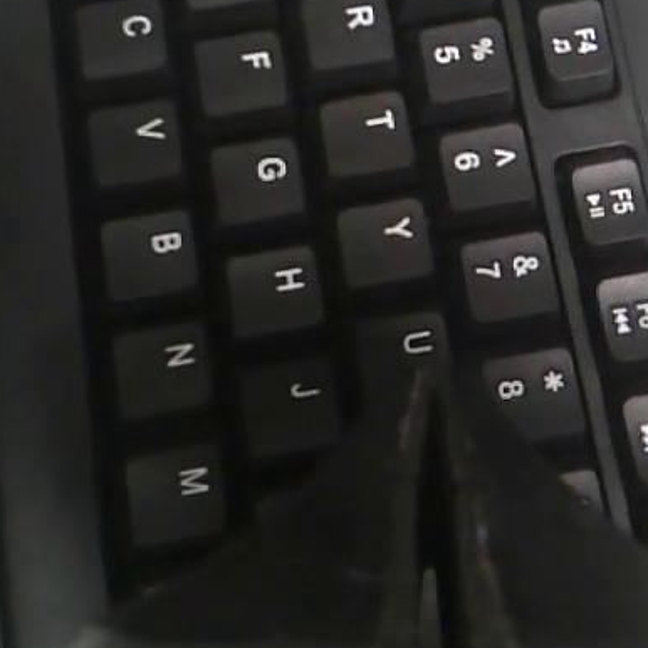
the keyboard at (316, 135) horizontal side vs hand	Left.
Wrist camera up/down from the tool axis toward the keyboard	Up.
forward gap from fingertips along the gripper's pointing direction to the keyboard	35 millimetres.
